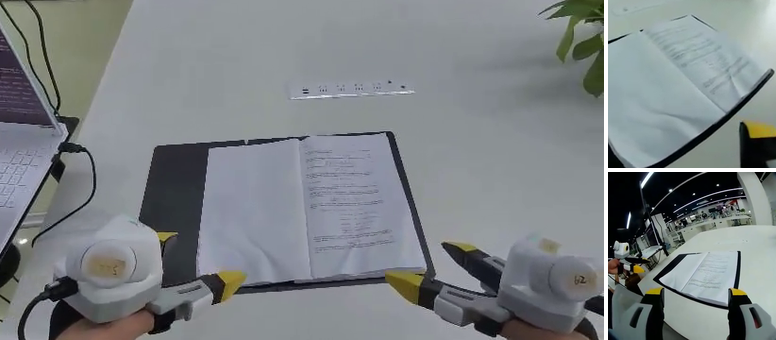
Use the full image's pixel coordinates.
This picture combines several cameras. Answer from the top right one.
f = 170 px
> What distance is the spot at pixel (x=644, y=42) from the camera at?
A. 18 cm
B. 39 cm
B
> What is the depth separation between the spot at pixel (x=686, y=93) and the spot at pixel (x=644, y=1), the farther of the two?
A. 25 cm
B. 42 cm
A
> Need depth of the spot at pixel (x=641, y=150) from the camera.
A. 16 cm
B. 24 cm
B
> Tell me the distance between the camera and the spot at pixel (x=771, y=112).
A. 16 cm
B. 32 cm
B
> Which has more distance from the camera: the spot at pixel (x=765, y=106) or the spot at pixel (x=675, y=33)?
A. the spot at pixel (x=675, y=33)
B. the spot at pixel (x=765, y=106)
A
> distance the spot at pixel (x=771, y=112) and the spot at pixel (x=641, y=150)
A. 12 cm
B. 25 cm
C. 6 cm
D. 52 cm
B
